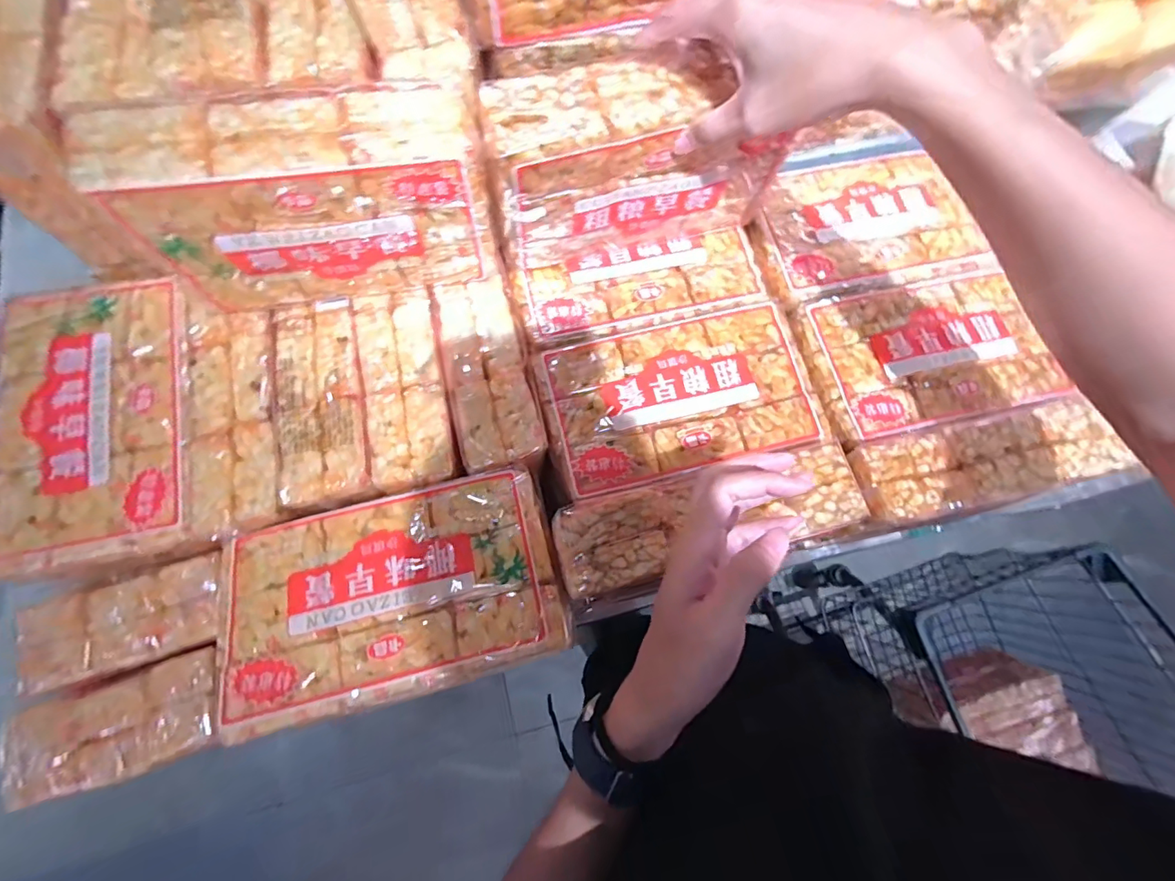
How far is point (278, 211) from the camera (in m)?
0.332
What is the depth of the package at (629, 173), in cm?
40.3
